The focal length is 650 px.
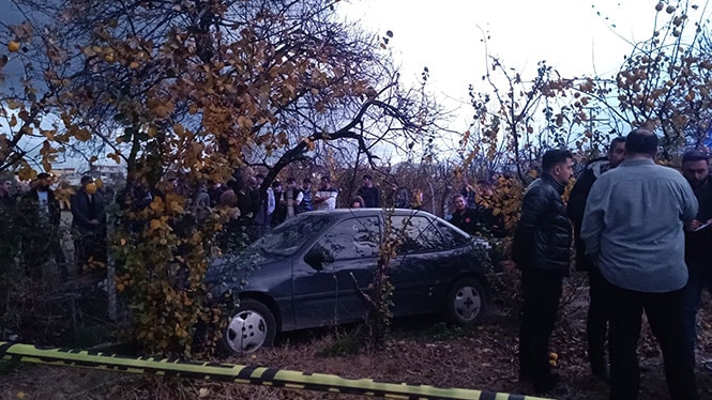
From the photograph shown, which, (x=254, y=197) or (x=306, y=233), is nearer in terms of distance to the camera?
(x=306, y=233)

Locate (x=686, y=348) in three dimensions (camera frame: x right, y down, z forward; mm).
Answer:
(2160, 968, 4235)

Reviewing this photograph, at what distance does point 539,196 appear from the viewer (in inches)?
188

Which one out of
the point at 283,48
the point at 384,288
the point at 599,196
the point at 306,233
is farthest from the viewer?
the point at 283,48

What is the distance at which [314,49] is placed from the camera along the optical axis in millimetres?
8968

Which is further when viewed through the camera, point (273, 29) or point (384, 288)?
point (273, 29)

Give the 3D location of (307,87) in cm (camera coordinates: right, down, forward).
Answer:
(-55, -129, 743)

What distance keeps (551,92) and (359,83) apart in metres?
2.57

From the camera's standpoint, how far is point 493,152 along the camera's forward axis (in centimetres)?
735

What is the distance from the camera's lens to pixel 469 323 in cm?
726

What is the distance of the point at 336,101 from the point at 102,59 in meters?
5.21

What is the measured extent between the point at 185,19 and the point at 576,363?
24.3 ft

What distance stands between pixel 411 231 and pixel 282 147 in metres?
2.58

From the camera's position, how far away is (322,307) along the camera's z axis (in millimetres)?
6587

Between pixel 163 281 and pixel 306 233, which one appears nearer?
pixel 163 281

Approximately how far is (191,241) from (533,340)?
2.63 meters

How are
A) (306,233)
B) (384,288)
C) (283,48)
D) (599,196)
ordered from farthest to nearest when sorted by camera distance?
(283,48) > (306,233) > (384,288) > (599,196)

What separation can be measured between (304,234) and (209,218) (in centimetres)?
230

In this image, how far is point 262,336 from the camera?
614 centimetres

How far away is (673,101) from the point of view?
6.77 metres

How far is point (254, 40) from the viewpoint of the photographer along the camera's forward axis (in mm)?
4944

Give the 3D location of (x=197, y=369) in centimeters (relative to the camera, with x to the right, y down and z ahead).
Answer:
(-75, 81, 311)

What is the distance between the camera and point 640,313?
428cm
